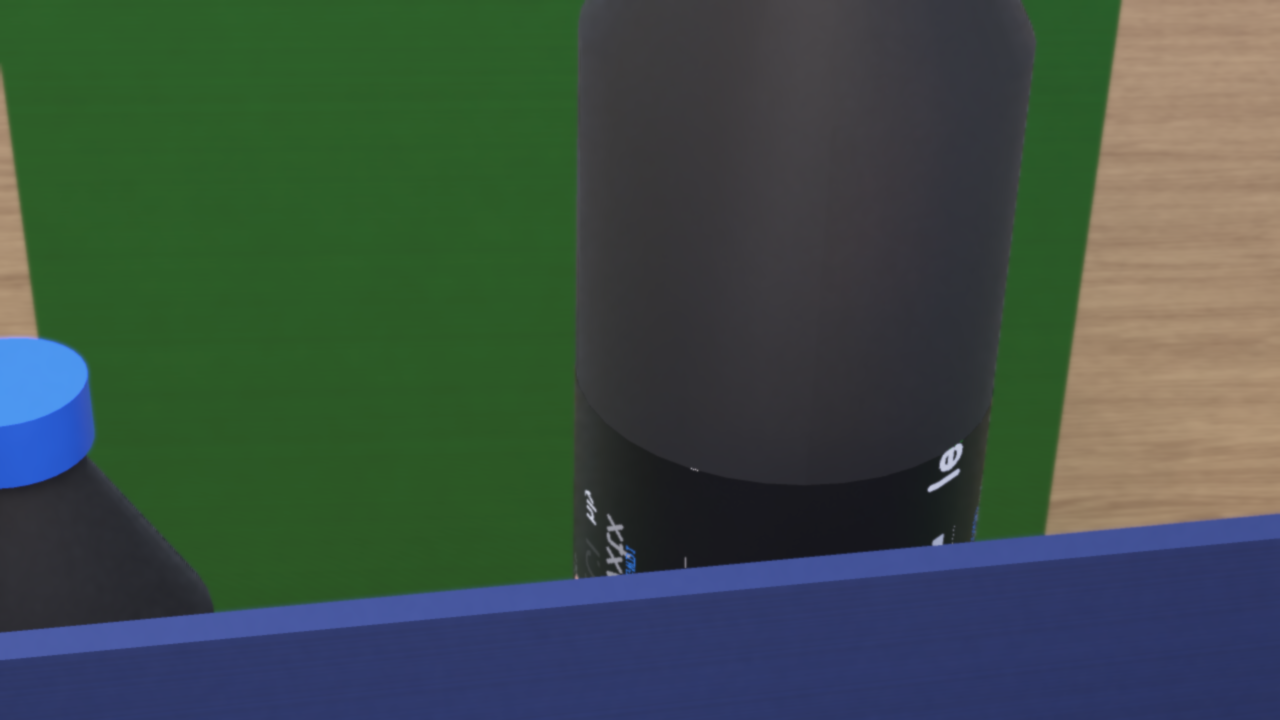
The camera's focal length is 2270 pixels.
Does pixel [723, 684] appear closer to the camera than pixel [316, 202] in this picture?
Yes

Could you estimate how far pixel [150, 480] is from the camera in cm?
170.0 centimeters

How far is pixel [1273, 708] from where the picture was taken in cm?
42.6 centimeters

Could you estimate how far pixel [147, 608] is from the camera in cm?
42.2 centimeters

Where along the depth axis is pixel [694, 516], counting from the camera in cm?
45.0 centimeters

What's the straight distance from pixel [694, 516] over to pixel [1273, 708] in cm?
11.6 centimeters

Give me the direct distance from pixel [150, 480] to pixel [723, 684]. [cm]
135.7 centimeters

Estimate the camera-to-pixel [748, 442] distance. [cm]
43.7 centimeters

